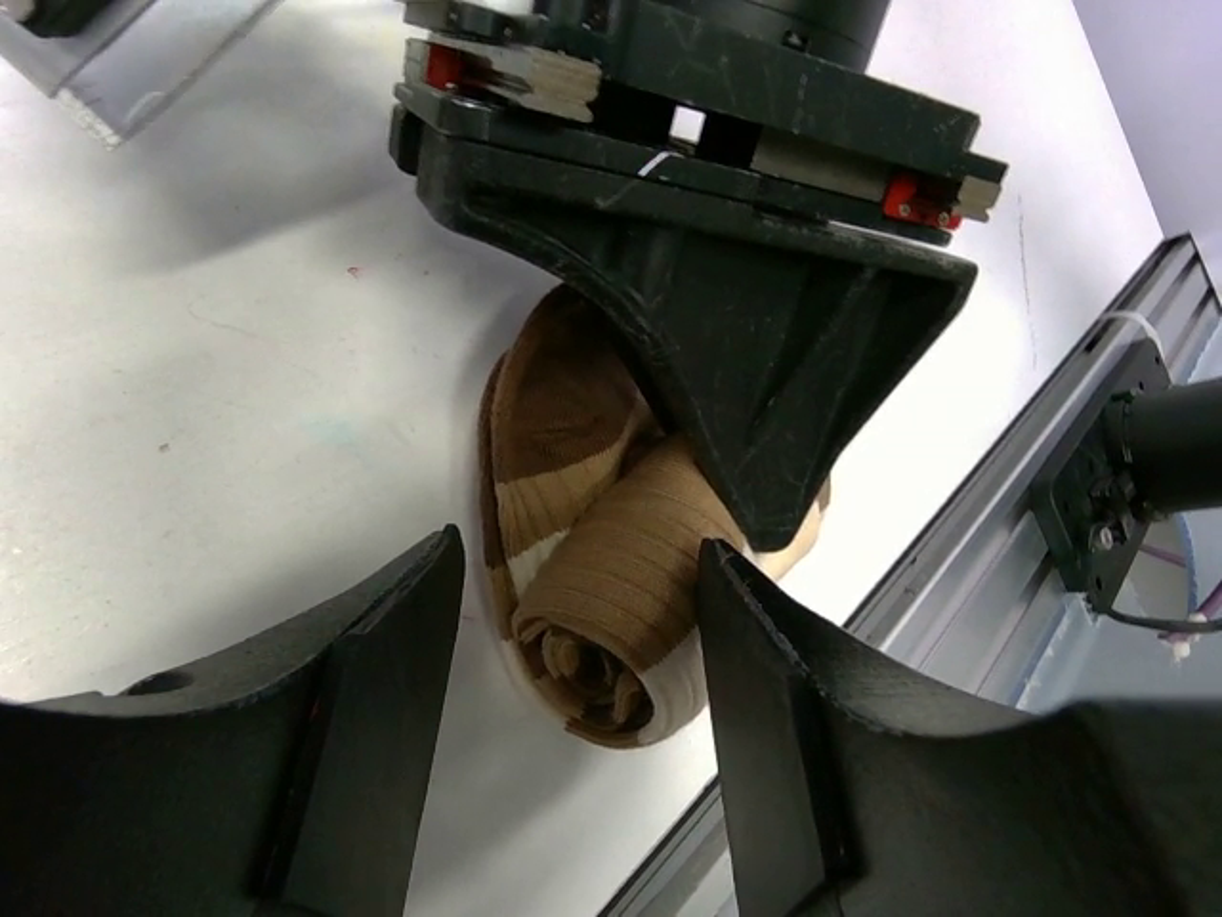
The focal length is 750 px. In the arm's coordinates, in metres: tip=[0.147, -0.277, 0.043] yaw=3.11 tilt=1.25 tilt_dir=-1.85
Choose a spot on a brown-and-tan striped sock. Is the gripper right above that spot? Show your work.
Brown-and-tan striped sock: at (600, 507)
Going straight down, the gripper lands at: (508, 568)
Error right in the picture ≈ 0.018 m
Error up in the picture ≈ 0.015 m
Picture right, in the arm's axes = (cos(yaw), sin(yaw)) = (cos(3.11), sin(3.11)) = (-1.000, 0.032)
Picture up, in the arm's axes = (-sin(yaw), cos(yaw)) = (-0.032, -1.000)
Move = error right × picture right + error up × picture up = 0.018 × (-1.000, 0.032) + 0.015 × (-0.032, -1.000) = (-0.018, -0.014) m
Target = tip + move = (0.147, -0.277) + (-0.018, -0.014) = (0.129, -0.291) m
Length of the move = √((-0.018)² + (-0.014)²) = 0.023 m
Lined up (within 0.02 m)? 0.023 ≥ 0.02, so no
